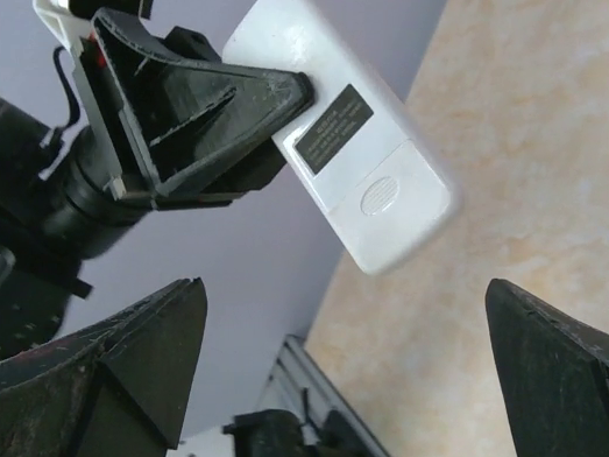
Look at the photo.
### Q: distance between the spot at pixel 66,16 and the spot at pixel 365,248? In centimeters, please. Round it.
20 centimeters

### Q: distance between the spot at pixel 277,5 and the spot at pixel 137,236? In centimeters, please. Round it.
55 centimeters

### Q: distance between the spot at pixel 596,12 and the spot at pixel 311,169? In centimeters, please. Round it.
41 centimeters

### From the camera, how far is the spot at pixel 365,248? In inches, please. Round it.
8 inches

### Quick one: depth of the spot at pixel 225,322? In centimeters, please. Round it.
78 centimeters

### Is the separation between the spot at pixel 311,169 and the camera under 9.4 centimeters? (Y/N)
N

